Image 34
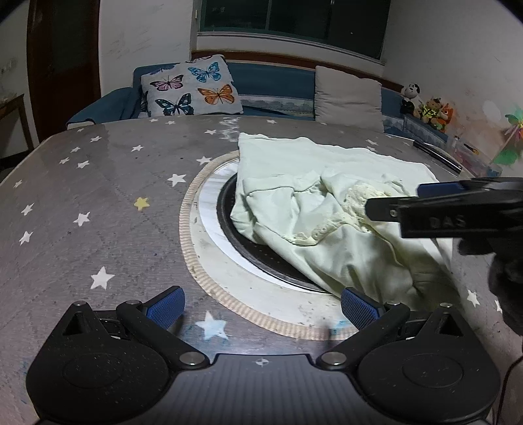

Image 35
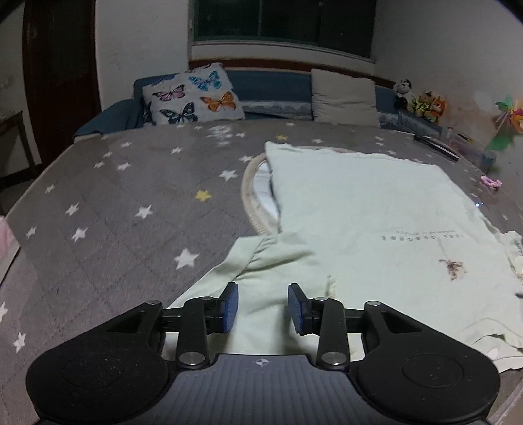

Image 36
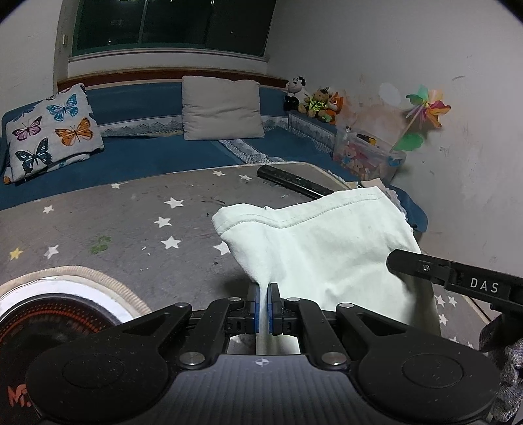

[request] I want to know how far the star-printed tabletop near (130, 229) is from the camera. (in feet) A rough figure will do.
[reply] 1 foot.
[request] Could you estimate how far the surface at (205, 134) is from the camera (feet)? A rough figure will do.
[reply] 5 feet.
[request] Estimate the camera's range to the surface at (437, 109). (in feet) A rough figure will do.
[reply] 3 feet.
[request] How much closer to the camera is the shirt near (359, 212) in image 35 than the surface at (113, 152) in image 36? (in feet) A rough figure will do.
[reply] 3 feet.
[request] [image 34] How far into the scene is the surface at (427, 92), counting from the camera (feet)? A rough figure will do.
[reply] 5 feet.
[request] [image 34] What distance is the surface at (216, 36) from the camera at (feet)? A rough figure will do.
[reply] 6 feet.
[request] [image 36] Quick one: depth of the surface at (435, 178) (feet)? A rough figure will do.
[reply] 4 feet.
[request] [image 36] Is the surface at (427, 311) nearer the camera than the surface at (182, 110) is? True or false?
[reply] True.
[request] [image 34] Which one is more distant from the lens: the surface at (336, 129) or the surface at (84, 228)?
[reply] The surface at (336, 129).
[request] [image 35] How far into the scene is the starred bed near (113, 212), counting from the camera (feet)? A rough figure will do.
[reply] 1 foot.
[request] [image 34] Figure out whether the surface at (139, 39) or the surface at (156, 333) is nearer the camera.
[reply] The surface at (156, 333).
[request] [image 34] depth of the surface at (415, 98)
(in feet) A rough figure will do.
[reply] 6 feet.
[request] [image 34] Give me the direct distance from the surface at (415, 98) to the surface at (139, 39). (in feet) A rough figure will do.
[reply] 8 feet.
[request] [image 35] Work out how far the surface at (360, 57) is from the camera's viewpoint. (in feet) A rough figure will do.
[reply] 7 feet.
